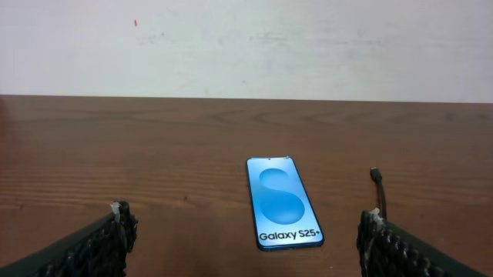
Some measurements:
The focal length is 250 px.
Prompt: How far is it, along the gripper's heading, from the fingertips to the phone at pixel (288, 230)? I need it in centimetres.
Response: Depth-wise, along the approach, the phone at pixel (288, 230) lies in front of the fingers by 13.6 cm.

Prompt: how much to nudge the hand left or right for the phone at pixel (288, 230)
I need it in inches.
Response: The arm's lateral step to align the jaws with the phone at pixel (288, 230) is 1.8 in right.

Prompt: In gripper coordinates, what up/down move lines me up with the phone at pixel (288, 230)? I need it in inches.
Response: The TCP, moving up or down in the tool frame to center on the phone at pixel (288, 230), needs to go 5.7 in down.

